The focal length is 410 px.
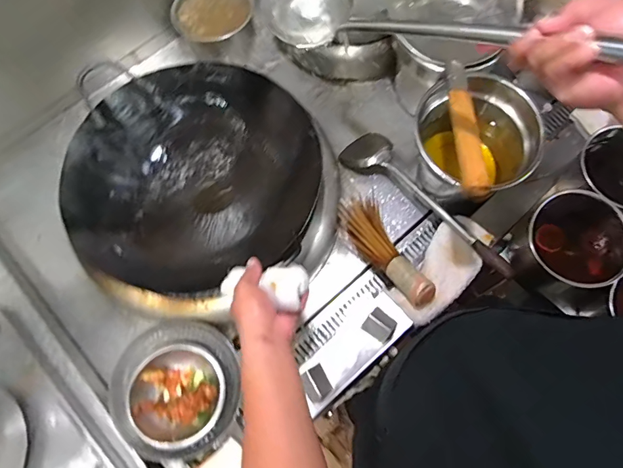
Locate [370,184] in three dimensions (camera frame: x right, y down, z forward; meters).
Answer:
(0.135, -0.111, 0.921)

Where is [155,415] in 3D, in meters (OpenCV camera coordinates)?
(-0.282, 0.333, 0.772)

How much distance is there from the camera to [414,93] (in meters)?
0.972

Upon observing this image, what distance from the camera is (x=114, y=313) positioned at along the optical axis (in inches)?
35.30

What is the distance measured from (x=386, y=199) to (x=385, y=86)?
295 millimetres

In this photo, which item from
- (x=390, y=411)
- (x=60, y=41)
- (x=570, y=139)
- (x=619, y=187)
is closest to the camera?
(x=390, y=411)

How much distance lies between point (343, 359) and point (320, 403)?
4.79 inches

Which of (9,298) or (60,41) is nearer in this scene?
(9,298)

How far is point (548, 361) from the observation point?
0.974 ft

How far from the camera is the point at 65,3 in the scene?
0.930 metres

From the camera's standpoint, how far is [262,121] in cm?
75.9

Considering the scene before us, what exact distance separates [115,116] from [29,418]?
55.7cm

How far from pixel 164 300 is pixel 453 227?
56.8 cm

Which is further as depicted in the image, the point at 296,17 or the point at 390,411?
the point at 296,17

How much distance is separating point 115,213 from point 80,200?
0.189 ft

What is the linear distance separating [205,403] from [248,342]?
0.319m

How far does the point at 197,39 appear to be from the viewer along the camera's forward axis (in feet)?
3.187

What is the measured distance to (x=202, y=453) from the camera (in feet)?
2.571

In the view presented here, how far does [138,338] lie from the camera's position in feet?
2.732

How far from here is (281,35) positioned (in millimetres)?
684

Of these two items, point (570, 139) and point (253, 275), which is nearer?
point (253, 275)

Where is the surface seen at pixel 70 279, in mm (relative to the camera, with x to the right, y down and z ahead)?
(-520, 99, 938)

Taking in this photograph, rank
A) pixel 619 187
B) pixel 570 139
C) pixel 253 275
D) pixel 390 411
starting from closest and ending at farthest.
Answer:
pixel 390 411
pixel 253 275
pixel 619 187
pixel 570 139
